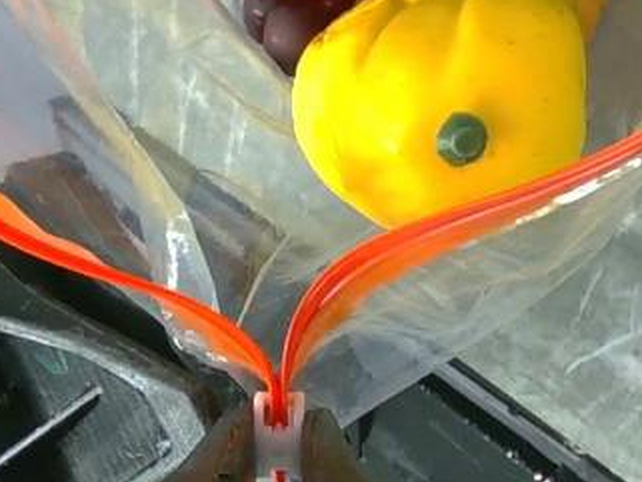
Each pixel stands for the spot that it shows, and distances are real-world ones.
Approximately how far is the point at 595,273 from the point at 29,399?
17.8 centimetres

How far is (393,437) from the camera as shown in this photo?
399 mm

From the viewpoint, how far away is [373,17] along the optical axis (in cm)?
16.5

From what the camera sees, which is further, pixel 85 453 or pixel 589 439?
pixel 589 439

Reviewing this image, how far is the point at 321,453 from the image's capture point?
11.3 cm

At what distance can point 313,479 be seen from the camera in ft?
0.342

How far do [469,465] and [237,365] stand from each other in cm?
22.6

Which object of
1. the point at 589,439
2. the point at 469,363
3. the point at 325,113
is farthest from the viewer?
the point at 469,363

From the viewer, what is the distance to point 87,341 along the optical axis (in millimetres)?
165

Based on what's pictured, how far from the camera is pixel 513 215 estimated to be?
16.1 centimetres

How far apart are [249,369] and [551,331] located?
16.3 centimetres

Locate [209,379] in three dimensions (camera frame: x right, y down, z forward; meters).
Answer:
(-0.023, 0.028, 0.159)

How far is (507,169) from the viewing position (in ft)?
0.510

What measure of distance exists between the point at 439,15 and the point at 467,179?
0.031 m

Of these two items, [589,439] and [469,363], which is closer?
[589,439]

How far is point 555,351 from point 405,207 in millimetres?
149

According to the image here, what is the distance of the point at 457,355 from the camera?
32.7 cm

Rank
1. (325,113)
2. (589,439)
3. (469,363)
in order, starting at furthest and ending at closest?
(469,363), (589,439), (325,113)

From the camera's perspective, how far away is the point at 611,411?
10.75 inches

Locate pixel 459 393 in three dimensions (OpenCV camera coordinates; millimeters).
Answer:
(61, 68, 345)

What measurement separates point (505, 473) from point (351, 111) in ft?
0.739

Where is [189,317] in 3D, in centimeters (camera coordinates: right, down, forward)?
(-2.8, 1.6, 16.6)
